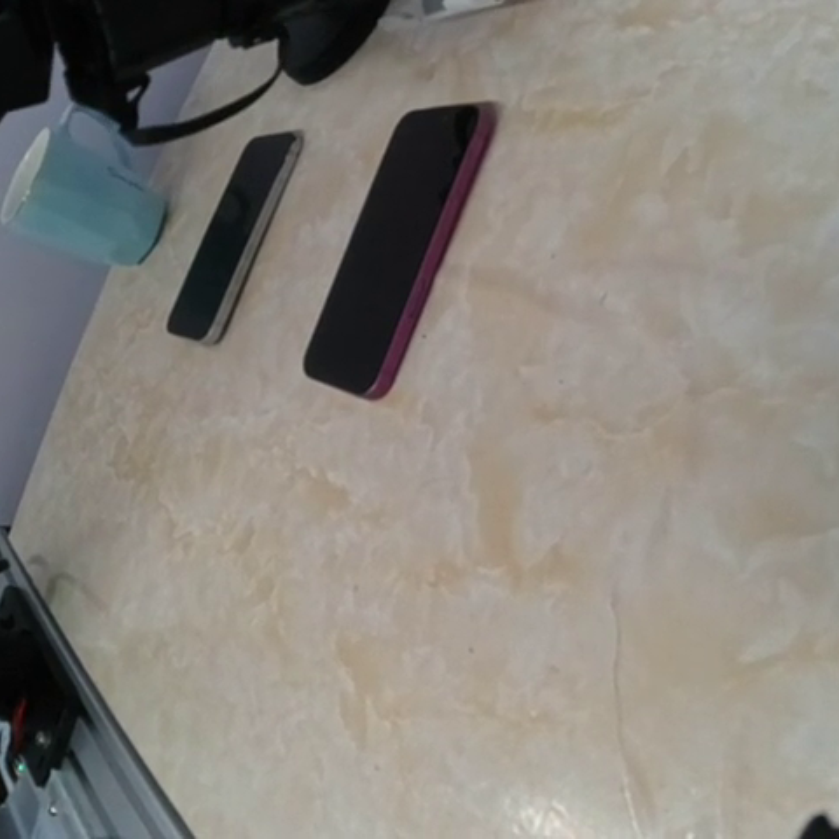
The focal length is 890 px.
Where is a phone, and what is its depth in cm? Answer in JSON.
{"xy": [437, 147], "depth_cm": 41.6}
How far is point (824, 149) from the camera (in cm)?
27.5
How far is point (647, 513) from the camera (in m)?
0.283
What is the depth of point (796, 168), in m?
0.281
